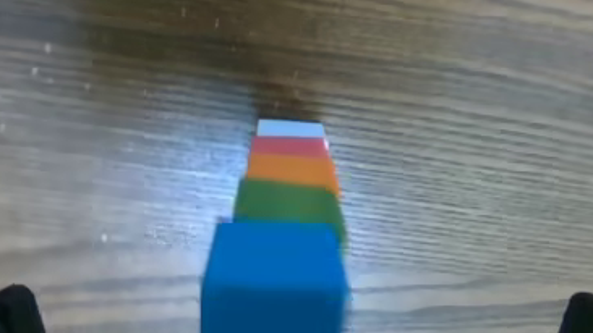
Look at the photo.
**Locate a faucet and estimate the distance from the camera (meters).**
I can't tell, because I don't see any faucet.

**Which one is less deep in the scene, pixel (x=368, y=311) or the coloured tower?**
I'd say the coloured tower.

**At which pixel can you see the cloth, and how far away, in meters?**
I can't find the cloth in this picture.

